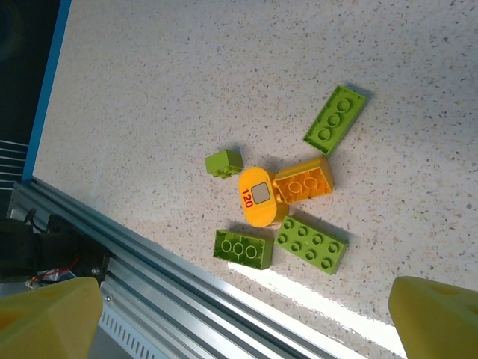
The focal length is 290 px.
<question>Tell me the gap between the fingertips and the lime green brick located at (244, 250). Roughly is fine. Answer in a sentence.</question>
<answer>The Euclidean distance from the gripper fingertips to the lime green brick located at (244, 250) is 22 cm.</answer>
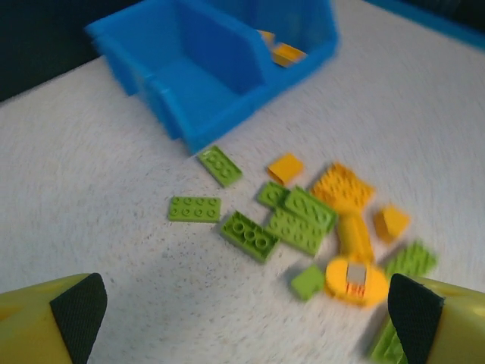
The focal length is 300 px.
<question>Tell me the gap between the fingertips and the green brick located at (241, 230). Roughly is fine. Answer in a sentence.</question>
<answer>The Euclidean distance from the gripper fingertips to the green brick located at (241, 230) is 25 cm.</answer>
